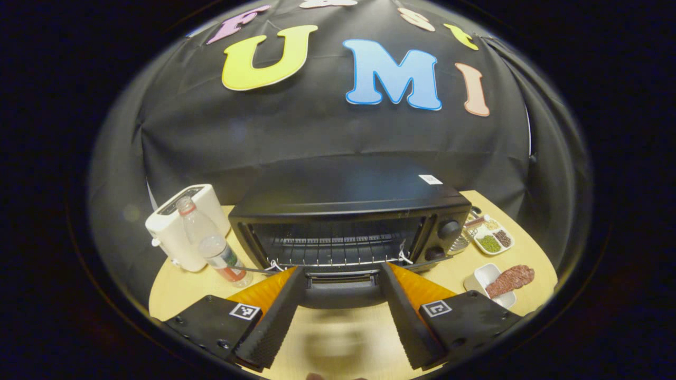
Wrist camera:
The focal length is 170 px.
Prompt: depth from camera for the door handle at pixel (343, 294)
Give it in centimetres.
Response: Looks like 13.7 centimetres.

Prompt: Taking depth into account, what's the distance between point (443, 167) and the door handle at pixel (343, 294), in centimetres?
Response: Roughly 62.6 centimetres.

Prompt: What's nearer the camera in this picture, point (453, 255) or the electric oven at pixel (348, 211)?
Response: Pretty sure it's the electric oven at pixel (348, 211).

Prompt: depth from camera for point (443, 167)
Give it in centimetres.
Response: It's about 55.8 centimetres away.

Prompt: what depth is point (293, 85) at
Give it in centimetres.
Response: The camera is 37.8 centimetres from point (293, 85).

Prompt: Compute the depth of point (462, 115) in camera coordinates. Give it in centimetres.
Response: Roughly 44.8 centimetres from the viewpoint.

